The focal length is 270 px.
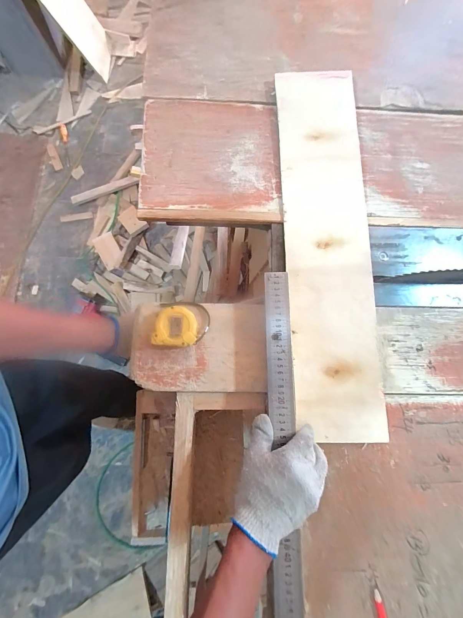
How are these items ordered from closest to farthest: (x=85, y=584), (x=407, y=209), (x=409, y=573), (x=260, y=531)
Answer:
(x=260, y=531) < (x=409, y=573) < (x=407, y=209) < (x=85, y=584)

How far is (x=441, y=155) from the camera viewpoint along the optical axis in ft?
1.74

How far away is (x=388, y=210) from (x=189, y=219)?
0.37 metres

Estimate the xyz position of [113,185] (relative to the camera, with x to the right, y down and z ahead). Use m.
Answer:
(-0.599, -0.629, 1.361)

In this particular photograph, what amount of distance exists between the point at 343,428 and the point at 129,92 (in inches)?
79.01

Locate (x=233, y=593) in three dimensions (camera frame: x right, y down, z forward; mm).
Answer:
(3, 289, 273)

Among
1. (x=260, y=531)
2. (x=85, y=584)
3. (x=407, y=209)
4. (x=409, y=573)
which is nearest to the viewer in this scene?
(x=260, y=531)

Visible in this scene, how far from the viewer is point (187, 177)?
0.50m

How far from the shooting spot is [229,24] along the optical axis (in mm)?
593

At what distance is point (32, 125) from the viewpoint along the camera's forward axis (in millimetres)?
1502

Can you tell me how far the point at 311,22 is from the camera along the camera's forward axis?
0.58 m

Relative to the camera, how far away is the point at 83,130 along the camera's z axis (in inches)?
60.10

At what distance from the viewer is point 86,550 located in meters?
1.01

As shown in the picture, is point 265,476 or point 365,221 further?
point 365,221

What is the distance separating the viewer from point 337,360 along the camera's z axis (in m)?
0.44

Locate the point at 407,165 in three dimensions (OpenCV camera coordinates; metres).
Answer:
(0.339, -0.278, 0.518)

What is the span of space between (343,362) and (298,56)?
634 millimetres

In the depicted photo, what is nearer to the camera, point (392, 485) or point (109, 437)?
point (392, 485)

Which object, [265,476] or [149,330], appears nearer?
[265,476]

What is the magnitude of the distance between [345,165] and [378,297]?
25.2 cm

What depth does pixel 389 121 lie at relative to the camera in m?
0.54

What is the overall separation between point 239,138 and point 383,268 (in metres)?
0.37

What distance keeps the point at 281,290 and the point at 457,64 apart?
0.62 metres
